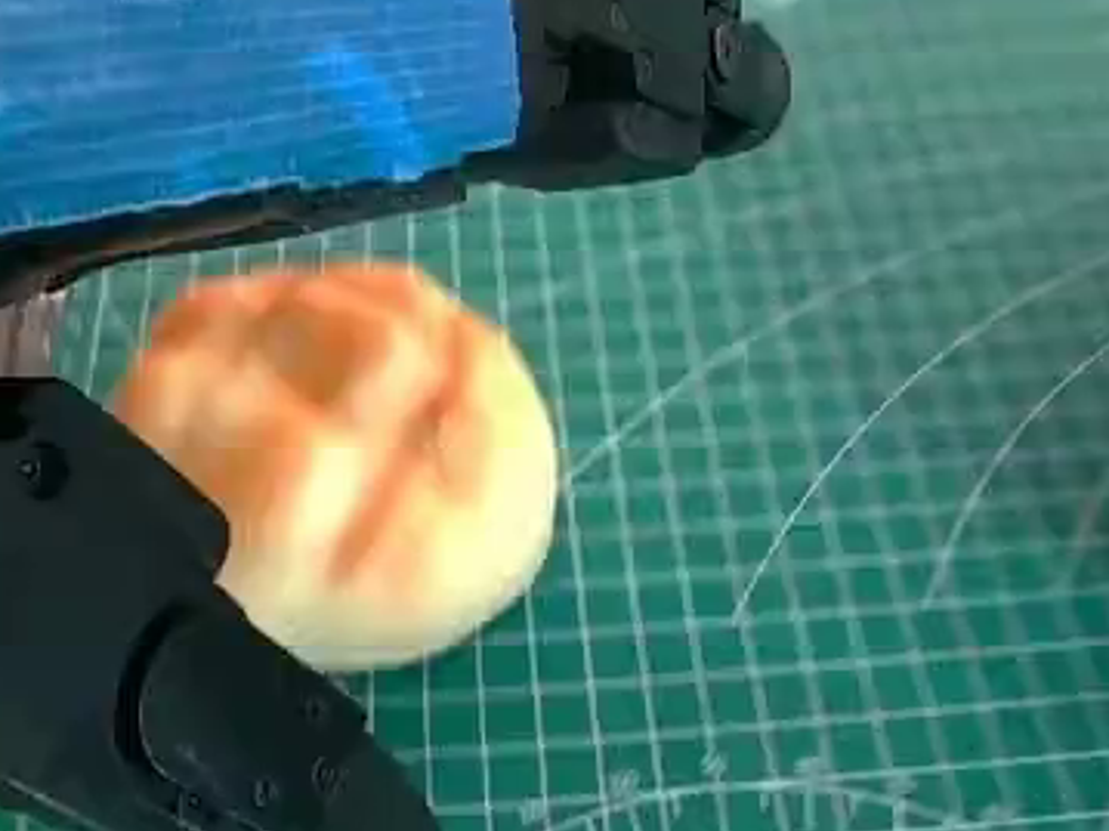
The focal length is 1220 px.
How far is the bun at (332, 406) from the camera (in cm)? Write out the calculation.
True size ≈ 7.3 cm
Edge pixels: (251, 272), (469, 631)
Size in pixels = sqrt((469 - 251)^2 + (631 - 272)^2) = 420 px
Distance from the camera = focal length * true size / size in pixels = 1220 * 7.3 / 420 = 21.2 cm
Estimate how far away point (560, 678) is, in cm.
22.2
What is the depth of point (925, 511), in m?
0.241
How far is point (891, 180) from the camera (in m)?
0.291
